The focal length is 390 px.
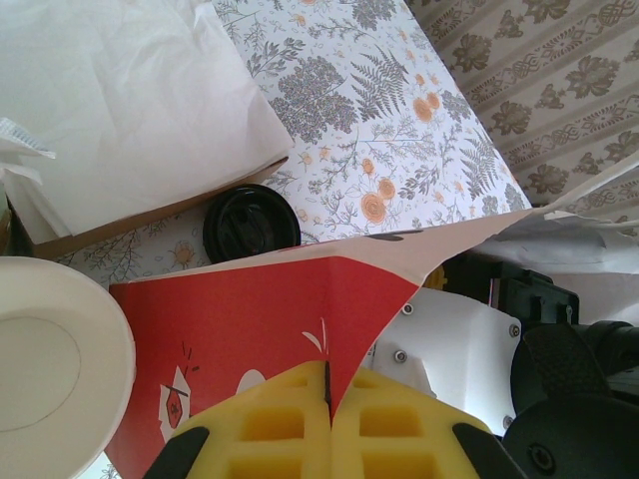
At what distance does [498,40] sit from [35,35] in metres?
0.668

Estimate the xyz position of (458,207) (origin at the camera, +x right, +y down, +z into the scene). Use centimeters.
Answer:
(20.7, -5.0, 59.1)

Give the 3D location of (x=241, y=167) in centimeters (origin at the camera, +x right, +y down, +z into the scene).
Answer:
(-7.0, -6.3, 33.5)

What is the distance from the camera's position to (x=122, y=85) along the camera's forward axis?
0.303 metres

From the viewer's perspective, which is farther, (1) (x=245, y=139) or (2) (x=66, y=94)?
(1) (x=245, y=139)

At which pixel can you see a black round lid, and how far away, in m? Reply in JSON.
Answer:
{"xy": [251, 222], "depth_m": 0.357}

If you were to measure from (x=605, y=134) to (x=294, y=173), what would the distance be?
56.3 cm

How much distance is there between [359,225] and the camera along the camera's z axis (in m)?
0.464

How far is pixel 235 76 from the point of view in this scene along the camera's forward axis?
35.0 centimetres

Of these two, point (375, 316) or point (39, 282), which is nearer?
point (375, 316)

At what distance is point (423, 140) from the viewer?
58.2 centimetres

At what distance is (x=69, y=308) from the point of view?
199 mm

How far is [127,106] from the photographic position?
30.0cm

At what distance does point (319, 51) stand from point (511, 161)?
1.555ft

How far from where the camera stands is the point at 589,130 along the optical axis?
659 mm

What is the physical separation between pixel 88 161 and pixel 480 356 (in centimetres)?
27.8

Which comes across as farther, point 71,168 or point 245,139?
point 245,139

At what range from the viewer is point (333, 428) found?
63mm

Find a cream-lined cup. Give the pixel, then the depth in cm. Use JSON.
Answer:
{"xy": [50, 359], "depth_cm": 22.9}
